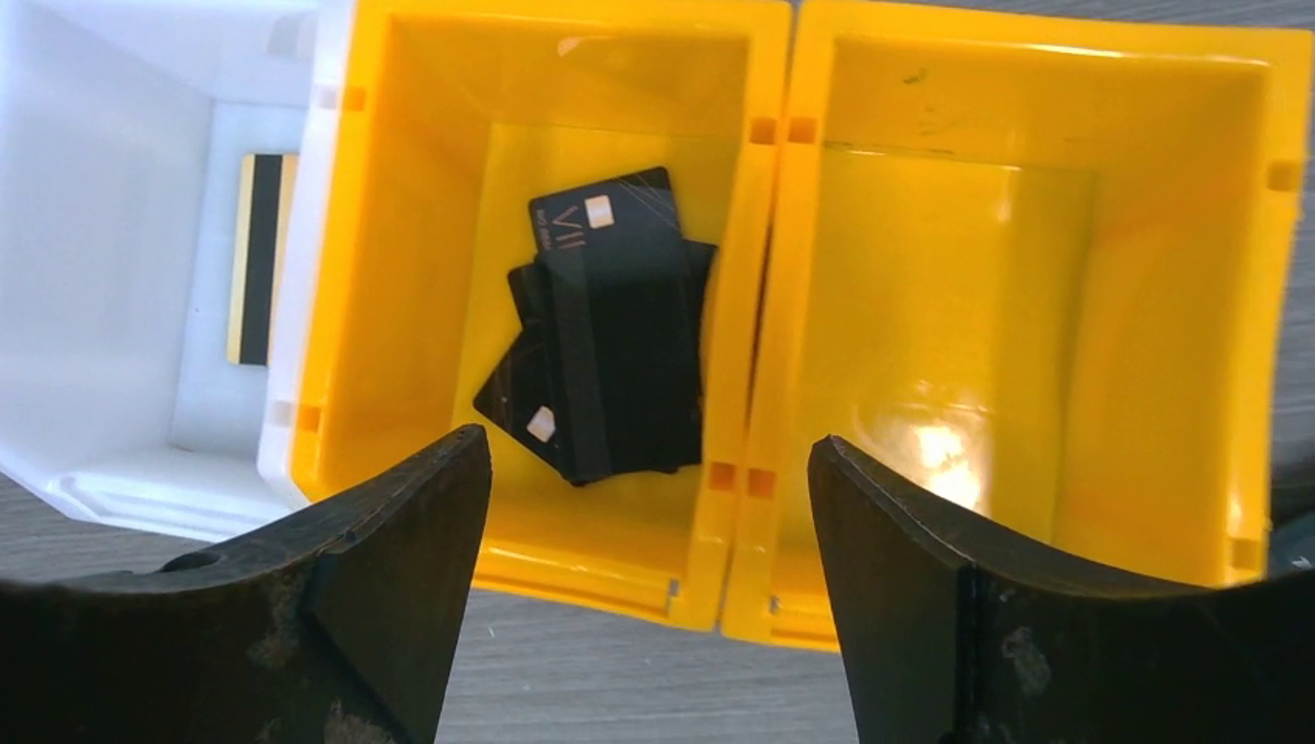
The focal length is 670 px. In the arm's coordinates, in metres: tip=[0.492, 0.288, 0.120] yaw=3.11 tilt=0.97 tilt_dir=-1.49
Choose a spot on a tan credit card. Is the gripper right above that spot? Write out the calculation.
Tan credit card: pixel (267, 186)
Where the gripper would land: (693, 441)
Gap right in the image ≈ -0.172 m
Gap up in the image ≈ 0.100 m
Image right, in the arm's axes = (cos(yaw), sin(yaw)) = (cos(3.11), sin(3.11)) = (-1.000, 0.032)
Image up, in the arm's axes = (-sin(yaw), cos(yaw)) = (-0.032, -1.000)
Move = gap right * image right + gap up * image up = -0.172 * (-1.000, 0.032) + 0.100 * (-0.032, -1.000) = (0.169, -0.106) m
Target = tip + move = (0.492, 0.288) + (0.169, -0.106) = (0.661, 0.182) m
Distance to move = sqrt(0.169^2 + (-0.106)^2) = 0.199 m
Lined up (within 0.02 m)? 0.199 >= 0.02, so no
